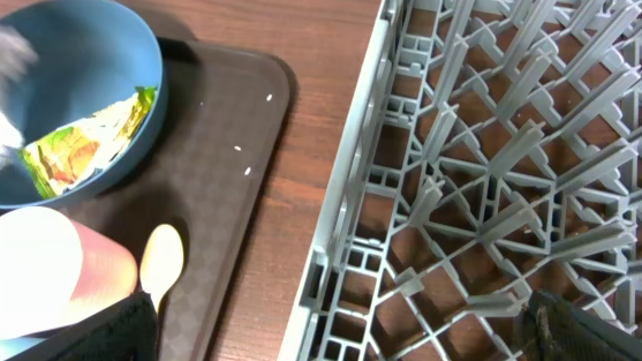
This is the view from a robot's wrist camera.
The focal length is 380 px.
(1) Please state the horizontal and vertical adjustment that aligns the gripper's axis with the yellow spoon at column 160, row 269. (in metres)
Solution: 0.136 m to the left, then 0.110 m down.
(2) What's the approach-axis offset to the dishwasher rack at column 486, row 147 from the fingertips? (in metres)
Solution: 0.226 m.
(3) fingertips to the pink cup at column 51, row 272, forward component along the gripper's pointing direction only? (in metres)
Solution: 0.106 m.
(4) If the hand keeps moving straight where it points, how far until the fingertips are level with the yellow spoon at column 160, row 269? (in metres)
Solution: 0.166 m.
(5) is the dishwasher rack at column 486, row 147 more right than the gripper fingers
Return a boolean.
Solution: True
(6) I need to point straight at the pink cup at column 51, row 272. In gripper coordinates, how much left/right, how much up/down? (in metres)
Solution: 0.168 m to the left, then 0.067 m down.
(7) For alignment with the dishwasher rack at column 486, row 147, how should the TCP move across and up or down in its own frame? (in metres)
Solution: 0.127 m to the right, then 0.028 m down.
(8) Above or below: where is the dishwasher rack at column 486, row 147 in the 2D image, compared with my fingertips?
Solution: Above.
